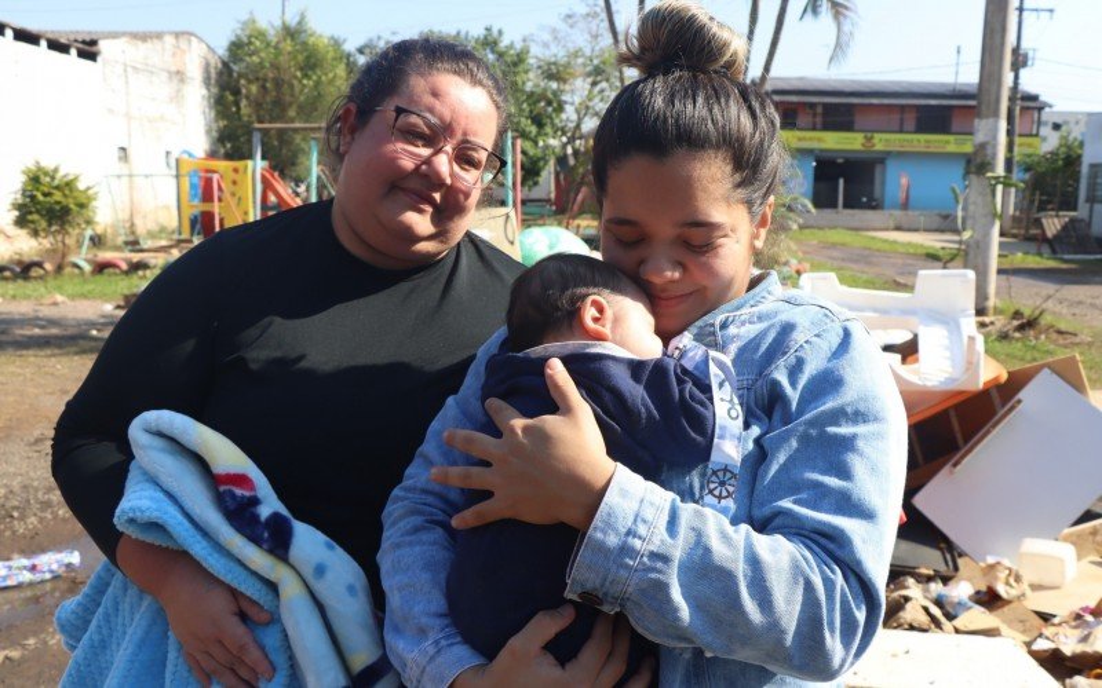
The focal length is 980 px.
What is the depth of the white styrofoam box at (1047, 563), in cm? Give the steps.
Edge pixels: (1017, 563), (1077, 563)
Physical size ≈ 27.2 cm
Size in pixels = 1077 - 1017 = 60 px
Depth = focal length × physical size / size in pixels = 980 × 27.2 / 60 = 444.3 cm
